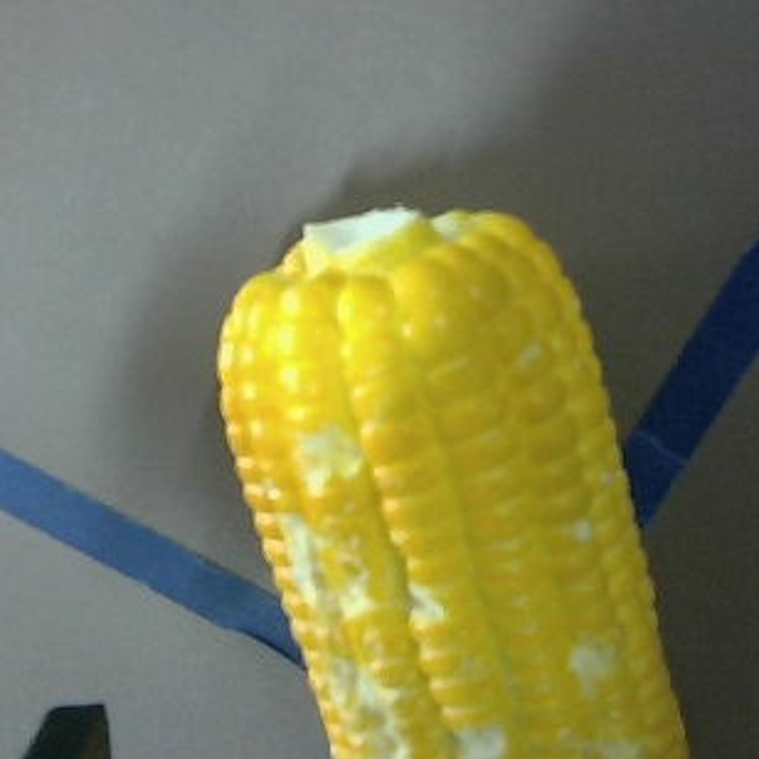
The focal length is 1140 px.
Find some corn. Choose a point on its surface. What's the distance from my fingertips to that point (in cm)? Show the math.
Where the fingertips would meet: at (450, 725), depth ≈ 16.0 cm
Corn: at (422, 439), depth ≈ 13.0 cm
Forward = object depth - fingertip depth = 13.0 - 16.0 = -3.0 cm
Right of the fingertips ≈ -0.5 cm
Down from the fingertips ≈ -4.3 cm
Total distance = √(forward² + right² + down²) = √((-3.0)² + (-0.5)² + (-4.3)²) = 5.3 cm
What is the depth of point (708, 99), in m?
0.167
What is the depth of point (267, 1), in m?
0.170
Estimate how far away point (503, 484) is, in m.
0.132
